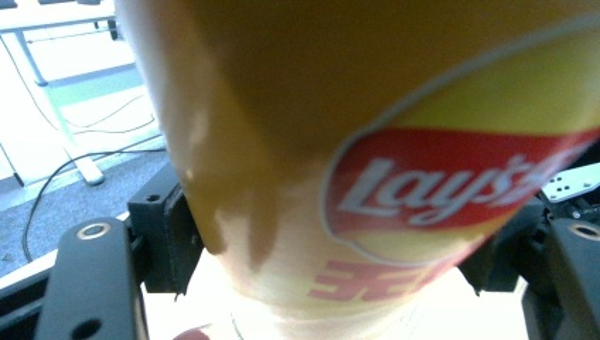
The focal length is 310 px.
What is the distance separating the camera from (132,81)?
69.16 inches

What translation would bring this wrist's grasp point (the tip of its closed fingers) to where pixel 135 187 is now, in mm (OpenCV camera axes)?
(-788, 87, 1343)

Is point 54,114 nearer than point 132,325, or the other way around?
point 132,325

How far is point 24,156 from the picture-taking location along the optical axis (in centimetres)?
159.9

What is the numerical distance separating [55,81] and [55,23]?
19.95 inches

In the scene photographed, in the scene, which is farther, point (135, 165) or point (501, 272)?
point (135, 165)

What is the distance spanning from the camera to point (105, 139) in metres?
1.770

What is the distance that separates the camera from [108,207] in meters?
1.341

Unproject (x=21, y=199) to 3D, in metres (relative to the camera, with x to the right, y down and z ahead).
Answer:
(-1.252, 0.129, 1.371)

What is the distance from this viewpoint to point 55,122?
169.4 cm

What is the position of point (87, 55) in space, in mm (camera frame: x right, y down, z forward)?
(-1312, -704, 1875)

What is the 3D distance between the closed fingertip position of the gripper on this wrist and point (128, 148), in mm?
1867

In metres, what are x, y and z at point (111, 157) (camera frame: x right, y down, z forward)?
(-1.012, -0.066, 1.634)

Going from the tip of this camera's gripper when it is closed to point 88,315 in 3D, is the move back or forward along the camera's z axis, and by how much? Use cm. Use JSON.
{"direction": "back", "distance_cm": 5.6}

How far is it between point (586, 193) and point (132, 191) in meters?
1.549

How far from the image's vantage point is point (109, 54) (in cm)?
199.7

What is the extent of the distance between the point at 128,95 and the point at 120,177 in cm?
101.1

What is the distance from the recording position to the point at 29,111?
1697 mm

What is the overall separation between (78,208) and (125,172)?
28.6 cm

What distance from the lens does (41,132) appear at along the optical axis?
5.774ft

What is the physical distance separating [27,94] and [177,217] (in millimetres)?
2175

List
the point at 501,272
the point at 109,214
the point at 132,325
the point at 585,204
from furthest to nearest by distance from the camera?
the point at 109,214, the point at 585,204, the point at 501,272, the point at 132,325

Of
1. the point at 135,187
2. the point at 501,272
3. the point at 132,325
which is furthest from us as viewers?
the point at 135,187

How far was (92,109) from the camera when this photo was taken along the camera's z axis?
2.047m

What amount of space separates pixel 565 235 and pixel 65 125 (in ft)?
6.466

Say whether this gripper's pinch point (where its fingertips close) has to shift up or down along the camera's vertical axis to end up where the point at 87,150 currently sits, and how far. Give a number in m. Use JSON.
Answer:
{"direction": "up", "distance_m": 0.102}

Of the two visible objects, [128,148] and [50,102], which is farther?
[128,148]
